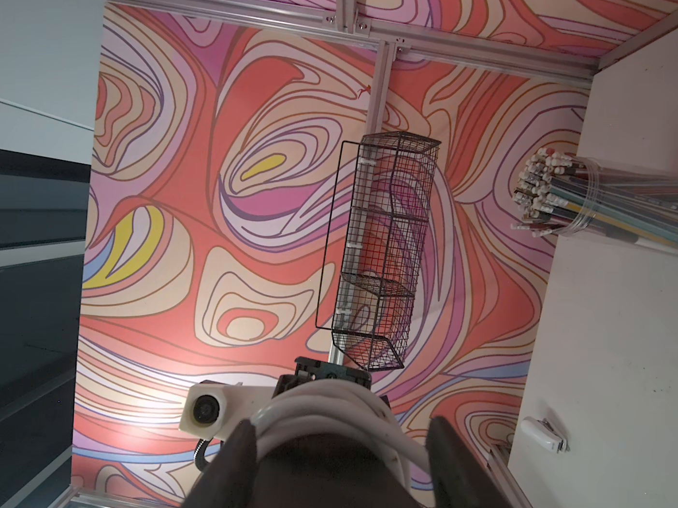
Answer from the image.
(1) What forward distance along the gripper's axis separates the fingertips from the pencil cup at (x=624, y=213)?
Solution: 260 mm
(2) am i left of the pencil cup at (x=624, y=213)
Yes or no?
Solution: yes
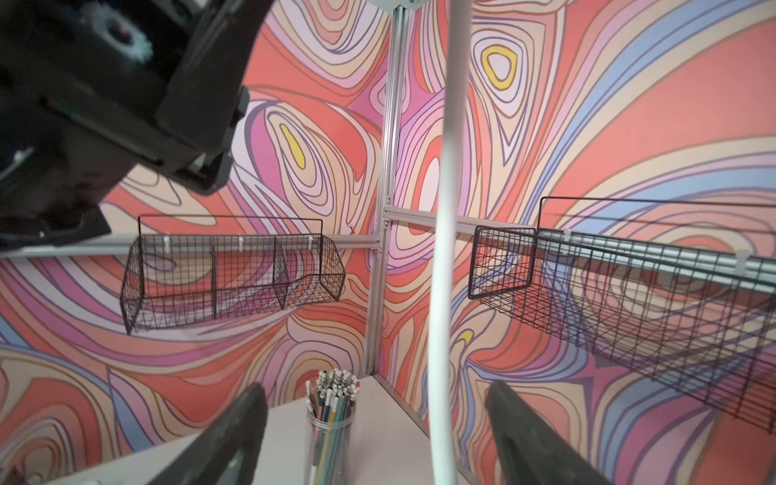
(3) What forward distance along the gripper's axis separates the fingertips from the cup at (x=331, y=423)?
Solution: 199 mm
(4) am i left of the cup at (x=331, y=423)
Yes or no?
Solution: no
